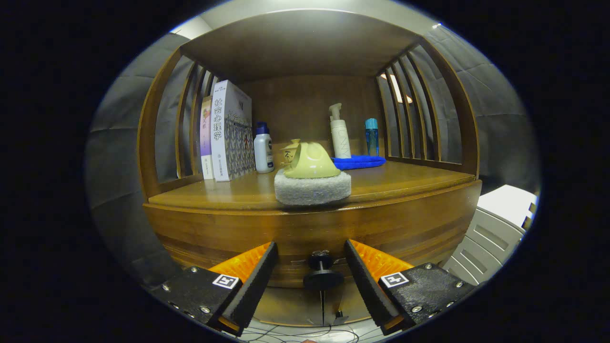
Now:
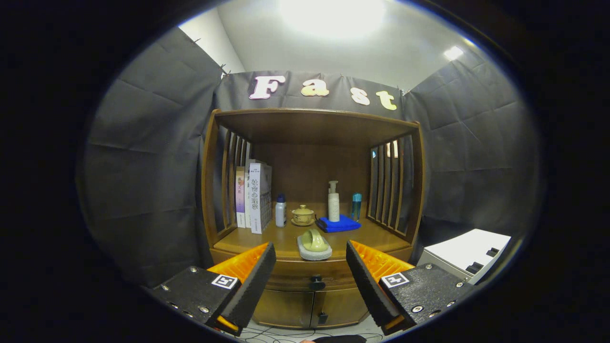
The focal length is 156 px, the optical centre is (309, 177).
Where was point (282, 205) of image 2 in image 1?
[263, 137]
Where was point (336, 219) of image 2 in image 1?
[346, 155]
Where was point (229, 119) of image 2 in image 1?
[193, 45]
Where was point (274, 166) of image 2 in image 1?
[256, 101]
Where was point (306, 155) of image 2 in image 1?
[295, 86]
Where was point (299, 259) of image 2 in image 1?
[275, 205]
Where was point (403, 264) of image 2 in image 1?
on the gripper
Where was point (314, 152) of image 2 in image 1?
[305, 82]
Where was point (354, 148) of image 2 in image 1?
[356, 77]
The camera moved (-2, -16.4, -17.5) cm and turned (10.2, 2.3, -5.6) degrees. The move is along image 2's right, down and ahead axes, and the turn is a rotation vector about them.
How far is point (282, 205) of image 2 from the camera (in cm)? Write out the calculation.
In image 1: (263, 137)
Lens distortion: too large to triangulate
Depth ~ 52.7 cm
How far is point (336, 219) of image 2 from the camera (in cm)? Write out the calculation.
In image 1: (346, 155)
Lens distortion: too large to triangulate
Depth ~ 57.3 cm
